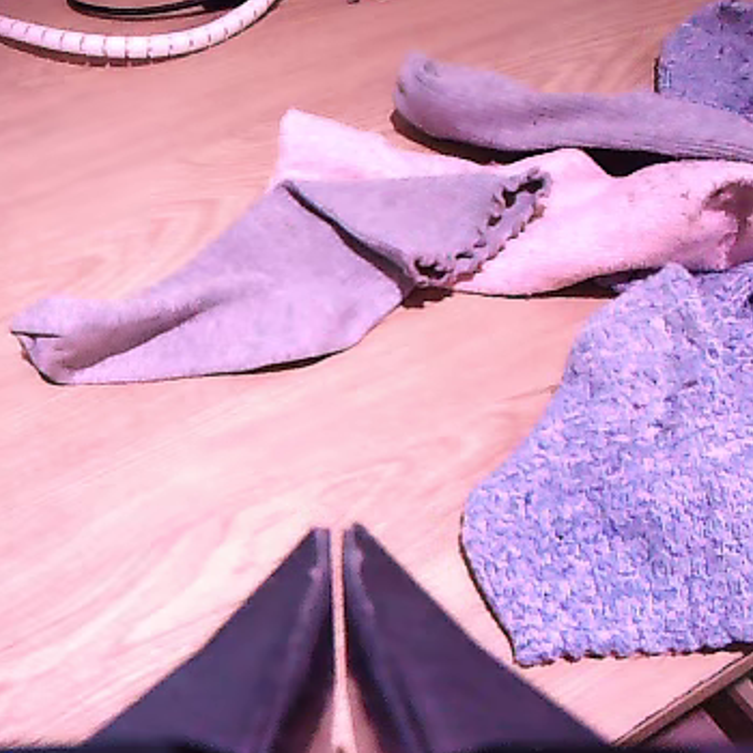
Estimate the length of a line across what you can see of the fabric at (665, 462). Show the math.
True span ≈ 12.2 cm
Edge pixels: (644, 280), (688, 650)
Span in the image = sqrt((688 - 644)^2 + (650 - 280)^2) = 373 px
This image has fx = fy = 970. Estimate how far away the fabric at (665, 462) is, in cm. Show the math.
Distance = focal length * true span / span in the image = 970 * 12.2 / 373 = 31.7 cm
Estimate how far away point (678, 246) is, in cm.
37.4
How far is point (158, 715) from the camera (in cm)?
8.5
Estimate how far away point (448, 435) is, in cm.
36.1
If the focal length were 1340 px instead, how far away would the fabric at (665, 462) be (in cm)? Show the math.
Distance = focal length * true span / span in the image = 1340 * 12.2 / 373 = 43.8 cm
